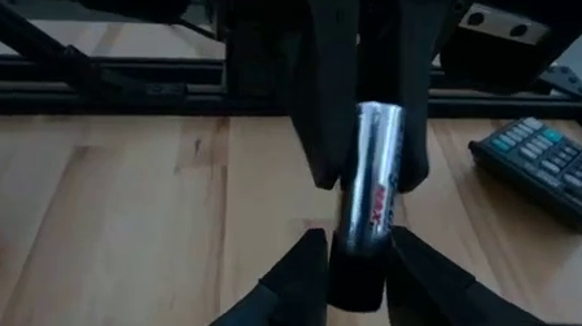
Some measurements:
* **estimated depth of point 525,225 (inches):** 14
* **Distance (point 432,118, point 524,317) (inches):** 16
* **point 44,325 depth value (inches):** 11
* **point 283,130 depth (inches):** 17
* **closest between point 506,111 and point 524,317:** point 524,317
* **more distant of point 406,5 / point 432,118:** point 432,118
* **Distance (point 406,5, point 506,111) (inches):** 15
